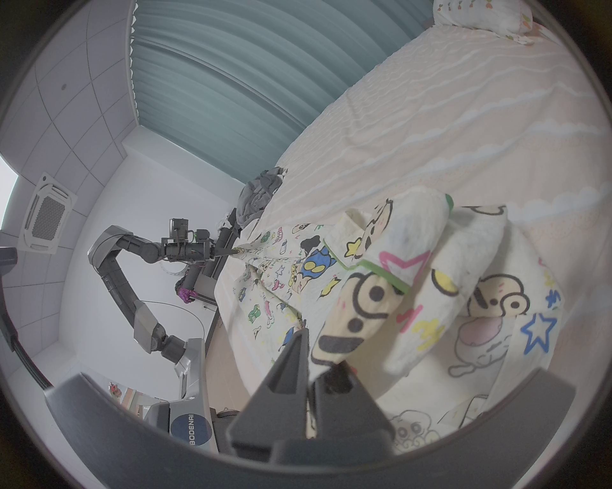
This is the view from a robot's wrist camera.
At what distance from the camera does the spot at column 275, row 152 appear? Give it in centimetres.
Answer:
The spot at column 275, row 152 has a depth from the camera of 180.5 cm.
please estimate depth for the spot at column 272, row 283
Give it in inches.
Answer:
The spot at column 272, row 283 has a depth from the camera of 12.8 in.
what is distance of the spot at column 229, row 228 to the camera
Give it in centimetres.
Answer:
Along the camera's viewing axis, the spot at column 229, row 228 is 248.7 cm out.
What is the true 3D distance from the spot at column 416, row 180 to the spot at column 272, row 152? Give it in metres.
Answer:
The straight-line distance between the spot at column 416, row 180 and the spot at column 272, row 152 is 2.030 m.
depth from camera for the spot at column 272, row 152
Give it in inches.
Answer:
The distance from the camera to the spot at column 272, row 152 is 71.4 in.
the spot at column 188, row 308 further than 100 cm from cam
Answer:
yes
